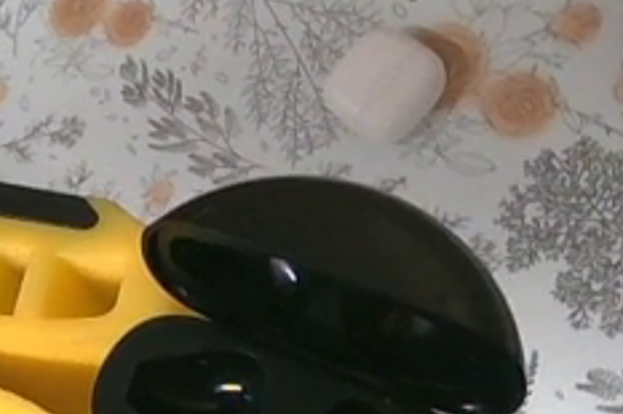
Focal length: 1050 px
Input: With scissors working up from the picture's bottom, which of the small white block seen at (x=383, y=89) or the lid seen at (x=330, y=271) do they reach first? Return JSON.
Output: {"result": "the lid"}
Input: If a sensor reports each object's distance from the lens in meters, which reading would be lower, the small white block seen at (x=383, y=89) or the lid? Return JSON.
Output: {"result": "the lid"}
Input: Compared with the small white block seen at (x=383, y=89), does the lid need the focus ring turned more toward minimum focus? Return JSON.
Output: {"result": "yes"}
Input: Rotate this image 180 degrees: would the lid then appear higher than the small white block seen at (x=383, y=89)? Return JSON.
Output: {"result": "yes"}
